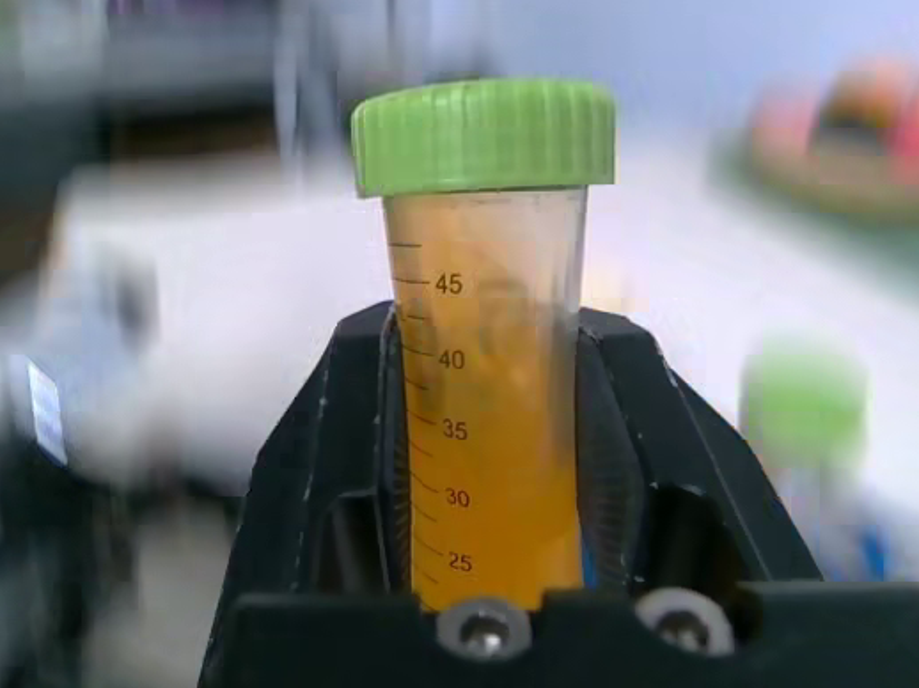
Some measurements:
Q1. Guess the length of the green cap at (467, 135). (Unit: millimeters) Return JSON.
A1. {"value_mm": 31}

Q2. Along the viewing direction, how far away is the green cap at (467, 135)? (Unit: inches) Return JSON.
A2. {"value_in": 3.0}

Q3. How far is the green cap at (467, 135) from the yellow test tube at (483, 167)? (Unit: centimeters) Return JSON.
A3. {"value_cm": 0.4}

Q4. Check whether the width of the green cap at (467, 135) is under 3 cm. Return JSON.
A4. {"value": true}

